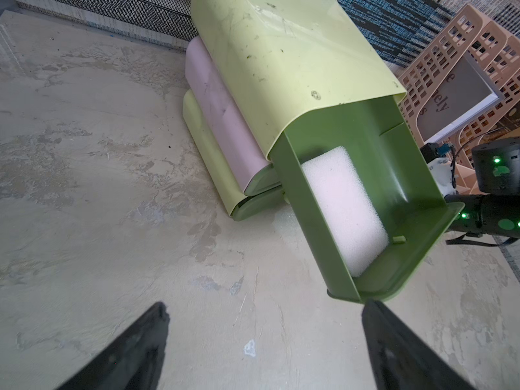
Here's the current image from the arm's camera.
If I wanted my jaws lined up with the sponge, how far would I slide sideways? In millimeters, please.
84 mm to the right
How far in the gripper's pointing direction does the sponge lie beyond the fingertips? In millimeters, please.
115 mm
